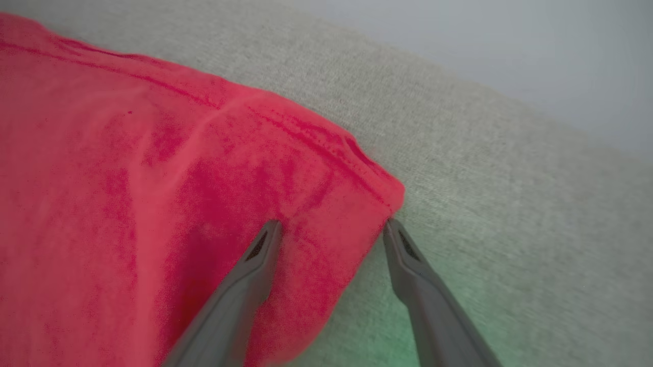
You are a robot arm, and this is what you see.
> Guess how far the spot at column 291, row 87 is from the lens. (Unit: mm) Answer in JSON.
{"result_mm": 157}
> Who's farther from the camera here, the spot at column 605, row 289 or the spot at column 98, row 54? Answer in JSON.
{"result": "spot at column 98, row 54"}
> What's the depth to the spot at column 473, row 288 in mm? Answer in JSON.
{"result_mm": 127}
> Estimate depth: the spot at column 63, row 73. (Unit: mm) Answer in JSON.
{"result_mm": 160}
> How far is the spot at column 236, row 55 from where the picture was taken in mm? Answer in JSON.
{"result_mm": 164}
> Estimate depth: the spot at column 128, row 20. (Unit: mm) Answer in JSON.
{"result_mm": 178}
